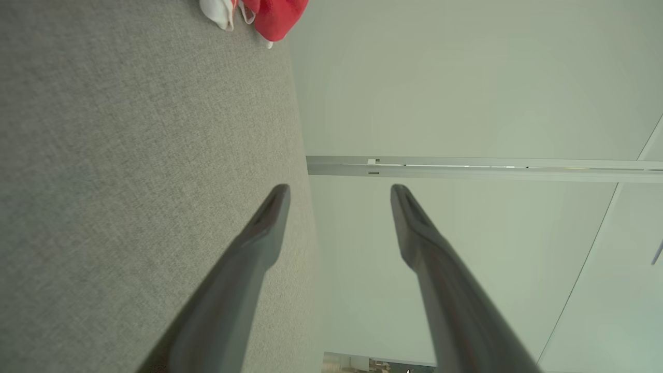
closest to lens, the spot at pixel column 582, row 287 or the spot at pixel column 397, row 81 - the spot at pixel column 397, row 81
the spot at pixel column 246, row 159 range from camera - 0.21 m
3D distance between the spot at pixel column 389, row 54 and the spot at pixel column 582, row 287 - 0.97 m
